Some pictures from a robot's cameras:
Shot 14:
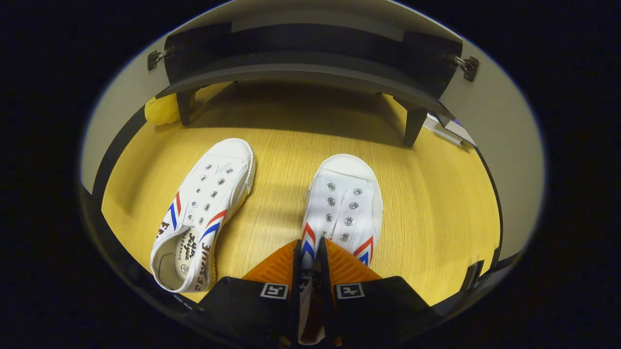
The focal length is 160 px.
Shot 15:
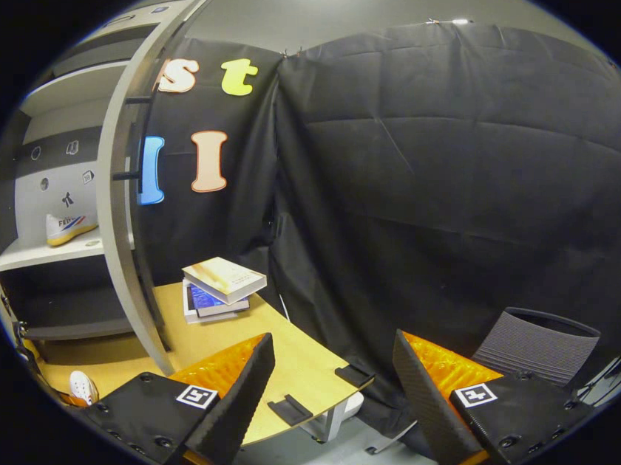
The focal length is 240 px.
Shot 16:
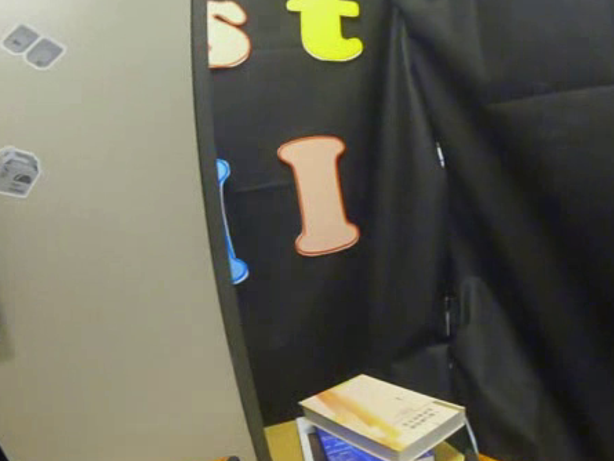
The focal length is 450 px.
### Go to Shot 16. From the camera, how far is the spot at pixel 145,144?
Approx. 34.9 cm

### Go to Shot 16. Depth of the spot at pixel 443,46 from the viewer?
Approx. 91.6 cm

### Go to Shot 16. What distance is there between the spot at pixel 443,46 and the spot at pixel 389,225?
Approx. 52.1 cm

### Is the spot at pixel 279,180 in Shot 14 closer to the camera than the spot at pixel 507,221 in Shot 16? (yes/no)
Yes

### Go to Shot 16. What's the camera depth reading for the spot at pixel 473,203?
Approx. 94.2 cm

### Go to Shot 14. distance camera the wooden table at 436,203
Approx. 19.0 cm

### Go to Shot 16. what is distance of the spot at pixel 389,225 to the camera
Approx. 104.4 cm

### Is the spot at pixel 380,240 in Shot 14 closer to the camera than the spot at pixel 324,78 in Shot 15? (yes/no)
Yes

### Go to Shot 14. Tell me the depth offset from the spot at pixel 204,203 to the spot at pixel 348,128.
Approx. 12.7 cm

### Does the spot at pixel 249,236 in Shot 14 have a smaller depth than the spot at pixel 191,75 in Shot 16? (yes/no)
Yes

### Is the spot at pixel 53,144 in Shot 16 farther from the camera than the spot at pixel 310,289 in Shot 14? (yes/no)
Yes

